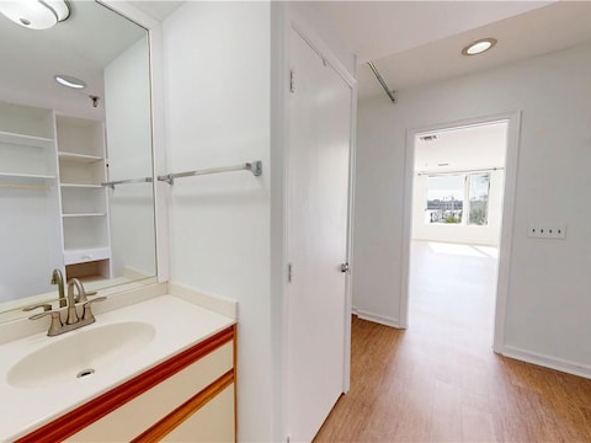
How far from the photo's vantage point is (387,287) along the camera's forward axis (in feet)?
9.45

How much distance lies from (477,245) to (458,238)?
1.64ft

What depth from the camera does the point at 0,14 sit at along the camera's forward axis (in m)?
0.89

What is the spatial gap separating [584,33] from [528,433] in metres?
2.58

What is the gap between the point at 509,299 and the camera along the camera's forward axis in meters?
2.39

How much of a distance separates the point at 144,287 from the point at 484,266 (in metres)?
6.20

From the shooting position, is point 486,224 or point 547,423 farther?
point 486,224

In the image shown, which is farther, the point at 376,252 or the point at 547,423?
the point at 376,252

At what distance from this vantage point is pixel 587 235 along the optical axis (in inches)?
84.2

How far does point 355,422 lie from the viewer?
1.62 meters

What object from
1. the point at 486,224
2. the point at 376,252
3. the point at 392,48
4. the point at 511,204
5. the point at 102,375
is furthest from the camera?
the point at 486,224

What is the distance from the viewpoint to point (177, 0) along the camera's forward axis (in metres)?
1.22

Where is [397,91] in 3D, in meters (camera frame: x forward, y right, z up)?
(2.71, 0.99, 1.31)

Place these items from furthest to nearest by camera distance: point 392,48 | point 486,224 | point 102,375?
point 486,224, point 392,48, point 102,375

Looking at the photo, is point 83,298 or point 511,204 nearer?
point 83,298

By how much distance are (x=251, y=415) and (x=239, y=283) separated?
0.61 meters

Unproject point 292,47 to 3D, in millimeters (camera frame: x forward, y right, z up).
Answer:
(1074, -25, 726)

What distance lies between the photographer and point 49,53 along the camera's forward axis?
1.07 m

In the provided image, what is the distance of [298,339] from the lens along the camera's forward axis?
4.06 ft

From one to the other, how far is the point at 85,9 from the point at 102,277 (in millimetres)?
1287

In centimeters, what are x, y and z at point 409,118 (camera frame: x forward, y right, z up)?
(269, 110, 102)

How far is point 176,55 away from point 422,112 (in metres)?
2.28

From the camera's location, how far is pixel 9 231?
96 cm
